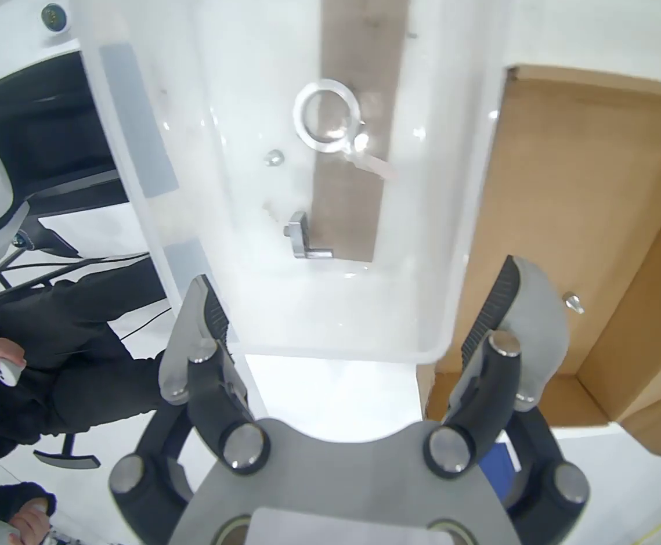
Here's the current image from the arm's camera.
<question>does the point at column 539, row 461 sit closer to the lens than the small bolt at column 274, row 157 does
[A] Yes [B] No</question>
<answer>[A]</answer>
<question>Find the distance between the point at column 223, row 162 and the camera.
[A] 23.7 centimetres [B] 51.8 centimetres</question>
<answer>[A]</answer>
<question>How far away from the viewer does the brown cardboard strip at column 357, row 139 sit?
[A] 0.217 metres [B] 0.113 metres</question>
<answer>[A]</answer>
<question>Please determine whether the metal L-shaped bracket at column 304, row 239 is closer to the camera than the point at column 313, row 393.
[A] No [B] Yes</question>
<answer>[B]</answer>
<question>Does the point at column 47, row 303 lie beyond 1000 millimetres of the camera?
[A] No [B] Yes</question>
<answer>[A]</answer>
